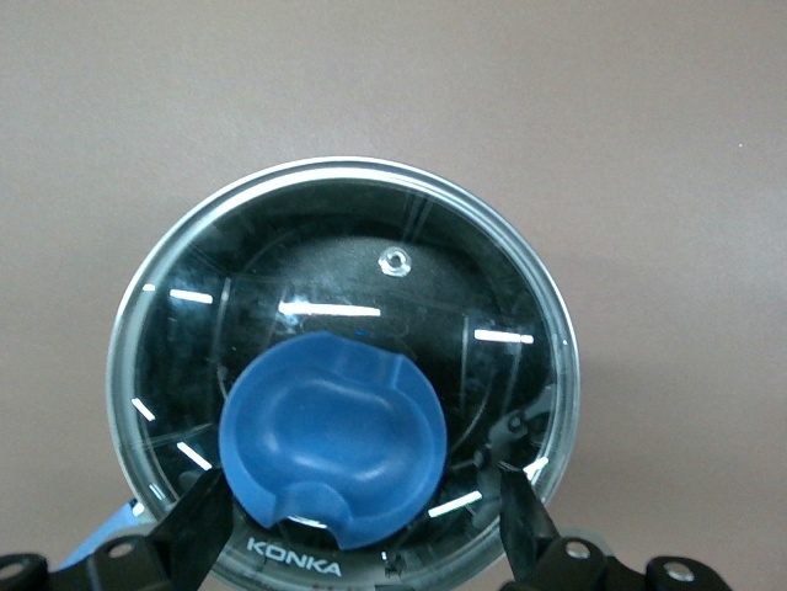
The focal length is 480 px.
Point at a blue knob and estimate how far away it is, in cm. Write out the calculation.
Position in the image: (331, 431)
Opposite edges: (223, 409), (441, 471)
Size in the image = √((441 - 223)² + (471 - 409)²) = 227 px
True size ≈ 6.1 cm
Distance = focal length × true size / size in the image = 480 × 6.1 / 227 = 12.9 cm
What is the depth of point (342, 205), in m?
0.18
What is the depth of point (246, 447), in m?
0.13
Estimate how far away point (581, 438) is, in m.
0.27
